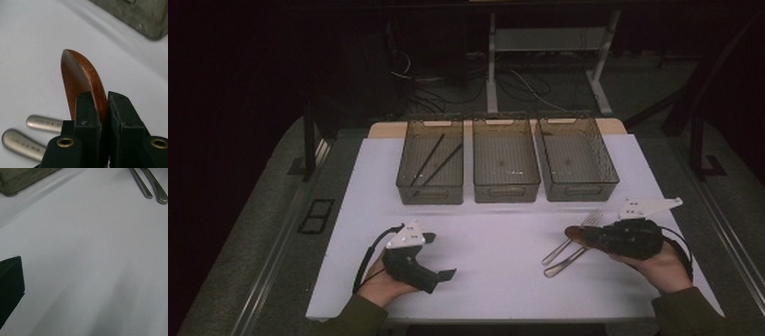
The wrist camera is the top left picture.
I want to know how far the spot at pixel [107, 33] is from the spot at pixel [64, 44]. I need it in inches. 2.1 inches
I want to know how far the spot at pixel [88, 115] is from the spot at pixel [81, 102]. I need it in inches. 0.5 inches
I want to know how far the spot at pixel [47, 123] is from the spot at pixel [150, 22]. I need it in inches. 5.9 inches
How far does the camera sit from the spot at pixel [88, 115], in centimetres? 8.1 centimetres
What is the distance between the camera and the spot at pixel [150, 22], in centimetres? 22.7 centimetres
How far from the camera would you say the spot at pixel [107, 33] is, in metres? 0.256 metres
